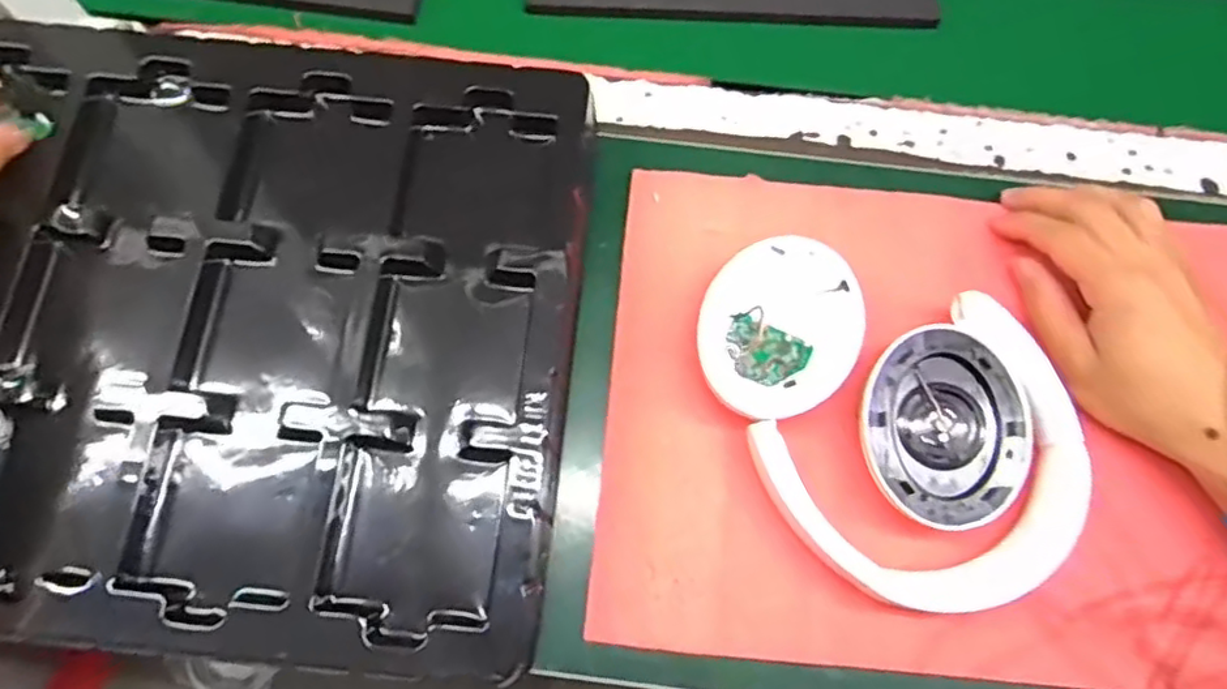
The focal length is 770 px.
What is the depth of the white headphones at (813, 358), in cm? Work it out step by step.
Opposite edges: (712, 393), (1067, 393)
Physical size ≈ 17.6 cm
Apparent size = 1067 - 712 = 355 px
Depth = focal length · physical size / apparent size = 770 · 17.6 / 355 = 38.2 cm
